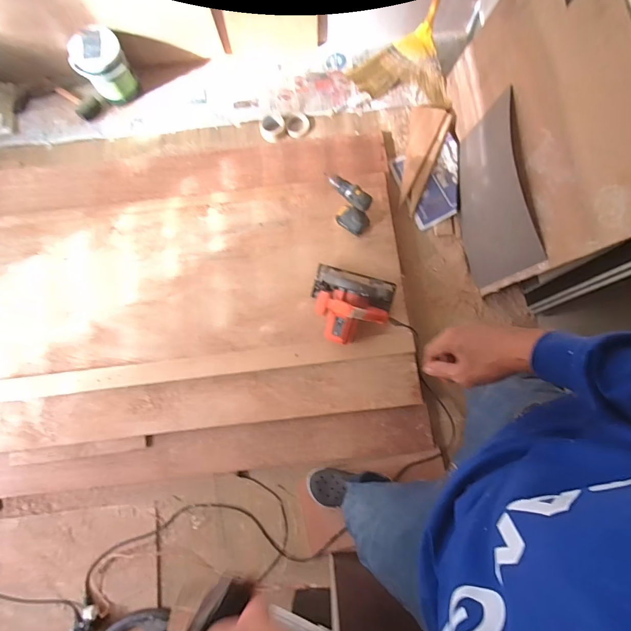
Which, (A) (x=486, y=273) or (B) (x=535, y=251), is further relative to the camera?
(A) (x=486, y=273)

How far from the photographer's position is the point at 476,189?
4.492ft

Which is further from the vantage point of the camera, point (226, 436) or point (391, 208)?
point (391, 208)

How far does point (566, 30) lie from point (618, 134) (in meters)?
0.333

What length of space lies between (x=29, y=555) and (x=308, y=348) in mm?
1138

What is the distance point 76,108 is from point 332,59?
3.375ft

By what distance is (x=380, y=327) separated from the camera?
1.355 meters

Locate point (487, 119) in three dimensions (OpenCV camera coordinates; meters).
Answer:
(0.582, -0.664, 1.330)

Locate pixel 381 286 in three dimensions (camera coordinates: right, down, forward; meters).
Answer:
(0.213, -0.095, 1.266)

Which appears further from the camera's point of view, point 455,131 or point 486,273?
point 455,131

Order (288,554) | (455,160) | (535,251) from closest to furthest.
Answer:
(535,251)
(288,554)
(455,160)

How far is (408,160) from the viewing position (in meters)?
1.504

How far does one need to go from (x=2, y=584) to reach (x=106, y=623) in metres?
0.376

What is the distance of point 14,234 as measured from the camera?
57.64 inches

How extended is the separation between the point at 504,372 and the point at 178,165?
1.438m

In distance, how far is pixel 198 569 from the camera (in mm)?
1287

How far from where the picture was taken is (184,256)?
4.633 ft

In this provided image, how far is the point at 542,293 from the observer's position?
136.3 centimetres

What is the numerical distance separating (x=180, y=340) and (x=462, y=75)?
4.647ft

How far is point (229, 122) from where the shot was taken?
5.185 feet

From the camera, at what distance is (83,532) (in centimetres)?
131.3

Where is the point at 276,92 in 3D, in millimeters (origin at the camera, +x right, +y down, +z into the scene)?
(-158, -904, 1590)

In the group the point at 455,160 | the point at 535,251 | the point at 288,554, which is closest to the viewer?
the point at 535,251
